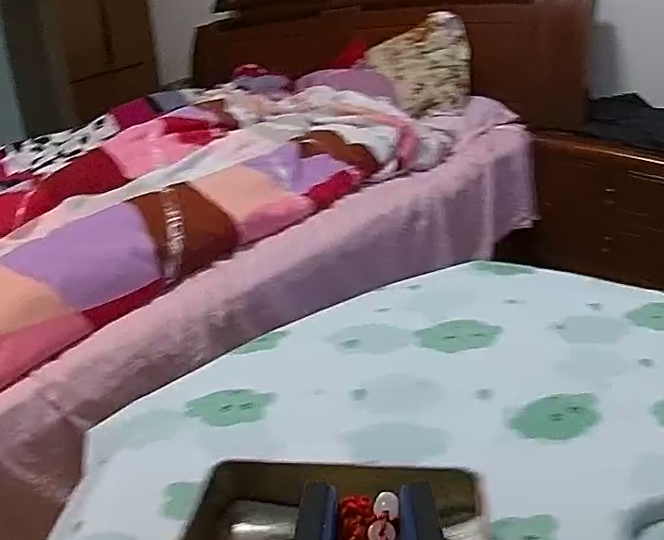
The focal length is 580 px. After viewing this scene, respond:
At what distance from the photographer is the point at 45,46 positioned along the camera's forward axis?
3.02m

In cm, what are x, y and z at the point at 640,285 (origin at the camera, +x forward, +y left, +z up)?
(159.9, -94.0, -2.5)

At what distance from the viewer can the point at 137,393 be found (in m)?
0.87

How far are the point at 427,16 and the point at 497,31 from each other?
0.28 meters

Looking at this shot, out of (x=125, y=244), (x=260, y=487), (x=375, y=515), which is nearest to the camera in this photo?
(x=375, y=515)

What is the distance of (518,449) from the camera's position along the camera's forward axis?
1.159 ft

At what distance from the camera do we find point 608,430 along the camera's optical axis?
352mm

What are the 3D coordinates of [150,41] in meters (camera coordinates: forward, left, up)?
(3.496, 1.198, 1.532)

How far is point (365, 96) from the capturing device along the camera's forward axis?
64.69 inches

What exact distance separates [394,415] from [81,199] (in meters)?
0.96

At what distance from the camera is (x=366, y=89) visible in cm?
176.5

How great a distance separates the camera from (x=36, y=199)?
1.11 m

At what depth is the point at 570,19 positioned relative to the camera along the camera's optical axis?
162.7cm

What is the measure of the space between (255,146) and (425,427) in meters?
1.13

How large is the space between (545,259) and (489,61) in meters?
0.70

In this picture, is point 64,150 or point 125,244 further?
point 64,150

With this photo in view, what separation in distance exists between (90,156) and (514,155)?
1172 mm

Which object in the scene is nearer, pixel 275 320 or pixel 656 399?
pixel 656 399

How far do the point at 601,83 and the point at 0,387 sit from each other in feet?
6.50

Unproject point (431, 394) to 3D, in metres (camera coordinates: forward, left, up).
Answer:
(0.414, -0.073, -0.091)

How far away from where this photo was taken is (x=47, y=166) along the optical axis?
1750mm

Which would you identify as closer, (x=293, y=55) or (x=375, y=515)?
(x=375, y=515)

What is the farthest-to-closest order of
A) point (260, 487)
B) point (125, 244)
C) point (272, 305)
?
point (272, 305), point (125, 244), point (260, 487)
